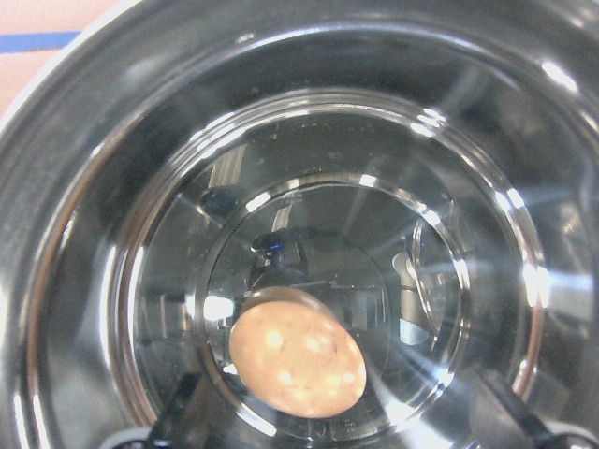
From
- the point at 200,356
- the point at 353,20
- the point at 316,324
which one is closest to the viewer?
the point at 353,20

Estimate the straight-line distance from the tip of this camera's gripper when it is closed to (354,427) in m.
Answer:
0.070

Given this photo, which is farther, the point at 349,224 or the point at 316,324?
the point at 349,224

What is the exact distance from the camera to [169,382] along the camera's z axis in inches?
7.74

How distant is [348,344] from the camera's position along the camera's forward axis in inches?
7.07

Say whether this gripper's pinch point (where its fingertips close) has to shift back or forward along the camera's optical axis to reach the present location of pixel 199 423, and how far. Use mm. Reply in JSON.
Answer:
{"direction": "back", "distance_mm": 24}

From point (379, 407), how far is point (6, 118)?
0.195m

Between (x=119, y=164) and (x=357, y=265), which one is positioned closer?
(x=119, y=164)

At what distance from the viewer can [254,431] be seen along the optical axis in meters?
0.204

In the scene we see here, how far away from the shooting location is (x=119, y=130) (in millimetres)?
129

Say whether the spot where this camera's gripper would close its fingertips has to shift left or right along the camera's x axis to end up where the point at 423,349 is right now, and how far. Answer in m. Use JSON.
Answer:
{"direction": "right", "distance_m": 0.049}

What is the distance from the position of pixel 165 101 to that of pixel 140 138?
1.6 centimetres

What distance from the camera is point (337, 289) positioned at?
0.212 m

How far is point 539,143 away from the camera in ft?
0.545

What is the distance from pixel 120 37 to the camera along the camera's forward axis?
11.2 centimetres

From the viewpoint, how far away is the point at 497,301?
21.5 centimetres

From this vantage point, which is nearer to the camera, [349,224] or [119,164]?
[119,164]

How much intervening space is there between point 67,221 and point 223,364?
0.356ft

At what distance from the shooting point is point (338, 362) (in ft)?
0.571

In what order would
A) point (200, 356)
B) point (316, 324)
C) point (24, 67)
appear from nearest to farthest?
1. point (316, 324)
2. point (200, 356)
3. point (24, 67)

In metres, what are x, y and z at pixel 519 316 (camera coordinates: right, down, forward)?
(0.104, 0.045, 0.209)

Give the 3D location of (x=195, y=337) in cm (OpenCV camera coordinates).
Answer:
(-5.2, 5.4, 20.6)

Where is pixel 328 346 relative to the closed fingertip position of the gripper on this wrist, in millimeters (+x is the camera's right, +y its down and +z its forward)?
(-2, -9, 13)

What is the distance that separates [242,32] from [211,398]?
15.6cm

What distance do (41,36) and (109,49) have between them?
0.510 feet

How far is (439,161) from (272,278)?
0.097 m

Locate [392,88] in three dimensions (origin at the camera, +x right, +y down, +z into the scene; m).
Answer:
(0.037, -0.056, 0.178)
